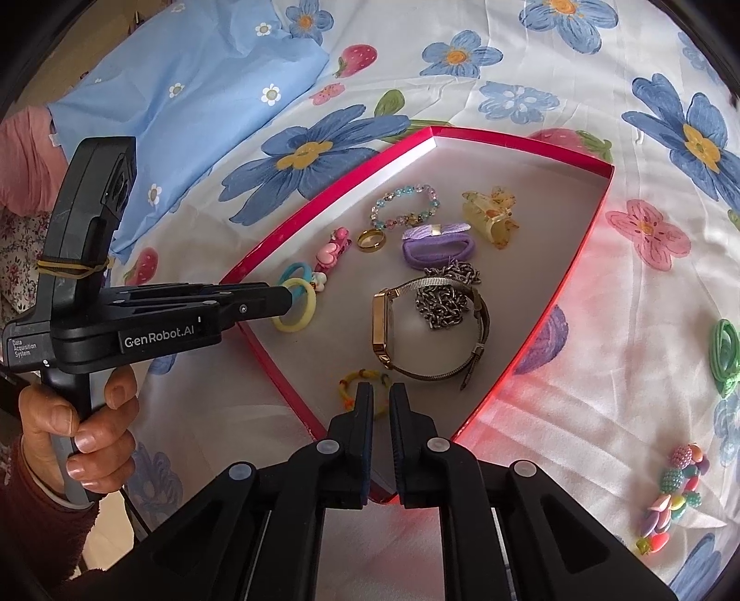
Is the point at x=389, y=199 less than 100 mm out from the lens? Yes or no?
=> No
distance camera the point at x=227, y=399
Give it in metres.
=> 0.148 m
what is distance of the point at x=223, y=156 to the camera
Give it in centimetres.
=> 45.1 cm
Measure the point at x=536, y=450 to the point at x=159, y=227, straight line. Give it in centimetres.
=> 59.4 cm
